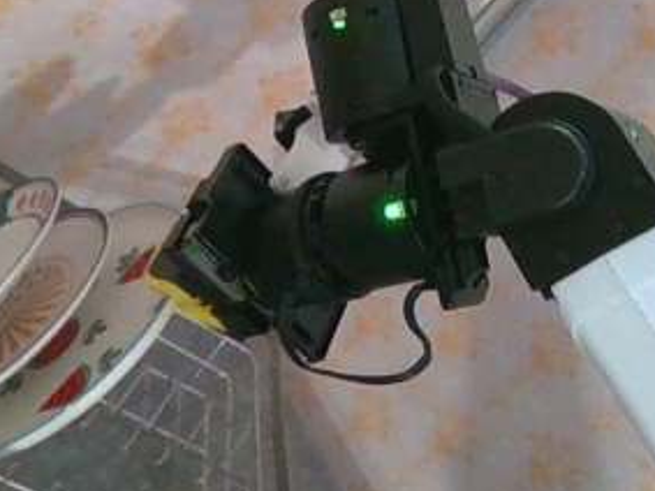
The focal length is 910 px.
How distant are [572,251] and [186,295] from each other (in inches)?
8.17

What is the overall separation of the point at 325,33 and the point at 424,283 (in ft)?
0.39

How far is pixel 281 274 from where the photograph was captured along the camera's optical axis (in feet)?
1.39

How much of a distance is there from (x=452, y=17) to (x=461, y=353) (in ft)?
1.66

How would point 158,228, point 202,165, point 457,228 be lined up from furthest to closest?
point 202,165 → point 158,228 → point 457,228

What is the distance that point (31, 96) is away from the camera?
667 millimetres

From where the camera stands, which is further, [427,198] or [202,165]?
[202,165]

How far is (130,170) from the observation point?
2.572ft

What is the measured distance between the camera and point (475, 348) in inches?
32.95

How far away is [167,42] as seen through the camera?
27.49 inches

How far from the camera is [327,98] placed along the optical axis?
0.39m

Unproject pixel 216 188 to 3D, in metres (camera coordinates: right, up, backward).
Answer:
(-0.054, 0.027, -0.433)

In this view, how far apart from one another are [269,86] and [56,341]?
36.9 cm

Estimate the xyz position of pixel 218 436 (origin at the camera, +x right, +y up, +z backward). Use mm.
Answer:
(-93, -162, -769)

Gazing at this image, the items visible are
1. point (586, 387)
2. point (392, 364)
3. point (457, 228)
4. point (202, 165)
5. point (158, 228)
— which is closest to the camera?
point (457, 228)

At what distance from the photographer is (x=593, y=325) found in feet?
1.10

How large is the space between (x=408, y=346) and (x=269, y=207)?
0.47 metres

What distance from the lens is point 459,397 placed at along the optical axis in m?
0.84

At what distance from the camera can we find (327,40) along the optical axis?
38.8cm

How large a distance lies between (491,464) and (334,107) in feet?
1.68

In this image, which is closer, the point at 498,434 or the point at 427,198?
the point at 427,198

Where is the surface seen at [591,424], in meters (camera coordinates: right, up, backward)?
(0.216, -0.148, -0.764)
